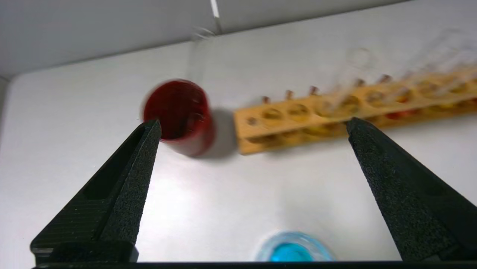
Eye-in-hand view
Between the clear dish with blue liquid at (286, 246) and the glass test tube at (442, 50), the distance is 382 mm.
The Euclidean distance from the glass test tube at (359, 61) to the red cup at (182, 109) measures 287 mm.
